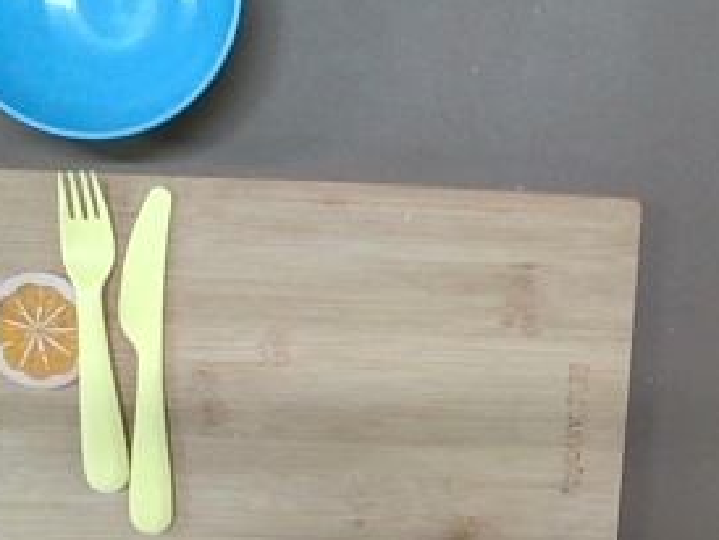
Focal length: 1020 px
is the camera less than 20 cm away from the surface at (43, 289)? no
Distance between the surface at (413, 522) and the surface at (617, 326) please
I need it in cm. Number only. 14.4
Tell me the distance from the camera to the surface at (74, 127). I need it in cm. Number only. 47.1
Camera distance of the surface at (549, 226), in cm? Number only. 49.7
